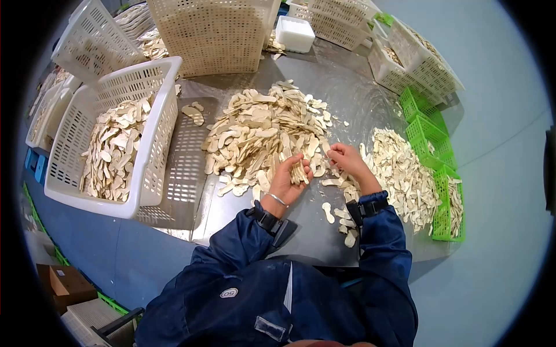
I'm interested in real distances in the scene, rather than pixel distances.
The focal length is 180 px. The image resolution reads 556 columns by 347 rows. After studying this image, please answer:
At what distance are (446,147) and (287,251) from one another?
3.362 feet

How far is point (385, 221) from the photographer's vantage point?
348 mm

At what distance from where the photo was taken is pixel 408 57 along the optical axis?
593 millimetres

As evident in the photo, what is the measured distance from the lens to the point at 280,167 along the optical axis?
397mm

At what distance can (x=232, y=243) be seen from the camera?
1.078ft

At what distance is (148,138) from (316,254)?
18.40 inches

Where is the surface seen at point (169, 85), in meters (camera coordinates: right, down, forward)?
(-0.259, -0.188, 0.291)

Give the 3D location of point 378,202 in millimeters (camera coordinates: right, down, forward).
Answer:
(221, 75, 386)

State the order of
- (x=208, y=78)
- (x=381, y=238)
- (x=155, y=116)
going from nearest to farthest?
(x=155, y=116), (x=381, y=238), (x=208, y=78)

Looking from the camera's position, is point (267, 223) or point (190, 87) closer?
point (267, 223)

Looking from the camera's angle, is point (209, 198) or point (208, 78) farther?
point (208, 78)

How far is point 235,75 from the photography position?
60.2 centimetres

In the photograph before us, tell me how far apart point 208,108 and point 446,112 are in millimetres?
1300

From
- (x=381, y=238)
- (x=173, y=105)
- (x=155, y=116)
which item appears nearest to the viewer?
(x=155, y=116)

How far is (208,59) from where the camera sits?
48.5cm

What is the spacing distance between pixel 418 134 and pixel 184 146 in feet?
3.00

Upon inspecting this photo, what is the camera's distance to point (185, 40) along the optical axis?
0.35 m

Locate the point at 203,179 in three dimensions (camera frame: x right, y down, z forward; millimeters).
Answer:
(-227, 21, 438)

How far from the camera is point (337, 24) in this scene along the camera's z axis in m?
0.76

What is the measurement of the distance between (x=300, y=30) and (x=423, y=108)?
88.1cm

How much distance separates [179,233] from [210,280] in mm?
199

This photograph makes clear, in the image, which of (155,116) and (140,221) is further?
(140,221)

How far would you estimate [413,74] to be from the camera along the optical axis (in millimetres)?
638
